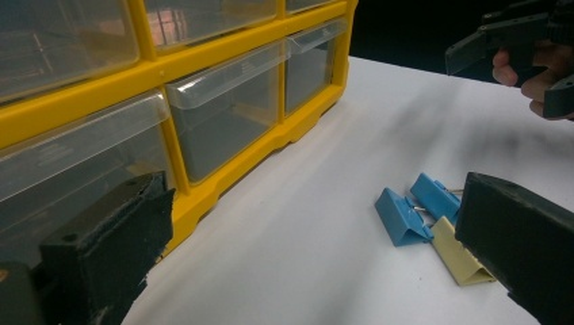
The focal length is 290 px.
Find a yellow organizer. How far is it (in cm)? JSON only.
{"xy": [173, 57], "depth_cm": 15.9}
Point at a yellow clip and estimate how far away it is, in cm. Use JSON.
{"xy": [469, 272], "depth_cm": 17.9}
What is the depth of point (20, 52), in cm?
10.8
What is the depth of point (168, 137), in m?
0.181
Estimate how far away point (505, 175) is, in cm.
27.5
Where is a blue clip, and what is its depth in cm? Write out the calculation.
Location: (404, 221)
Edge pixels: (383, 193), (415, 243)
Size in the image = √((415 − 383)² + (243 − 193)²) = 59 px
True size ≈ 4.2 cm
Distance from the camera = focal length × true size / size in the image = 290 × 4.2 / 59 = 20.6 cm
